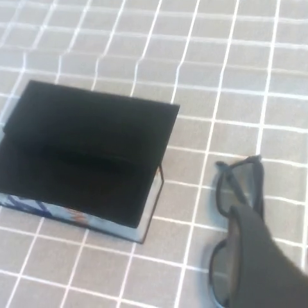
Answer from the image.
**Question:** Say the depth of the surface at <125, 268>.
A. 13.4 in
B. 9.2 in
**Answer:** A. 13.4 in

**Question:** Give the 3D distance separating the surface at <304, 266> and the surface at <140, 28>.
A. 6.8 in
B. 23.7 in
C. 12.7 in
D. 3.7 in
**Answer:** C. 12.7 in

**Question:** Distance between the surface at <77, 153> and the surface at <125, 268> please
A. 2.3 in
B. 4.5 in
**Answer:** B. 4.5 in

